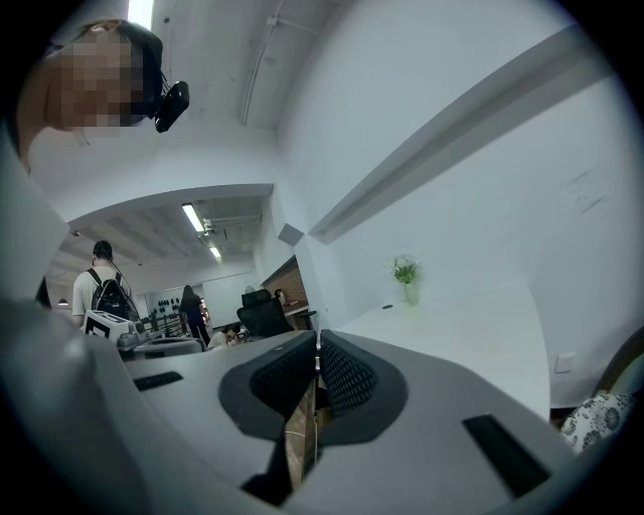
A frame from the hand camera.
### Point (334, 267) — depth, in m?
1.525

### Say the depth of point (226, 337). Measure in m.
2.402

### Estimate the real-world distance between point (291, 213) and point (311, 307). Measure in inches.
42.7

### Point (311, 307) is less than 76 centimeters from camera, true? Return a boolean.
False

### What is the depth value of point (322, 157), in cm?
106.6

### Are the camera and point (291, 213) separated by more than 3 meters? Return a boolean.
False

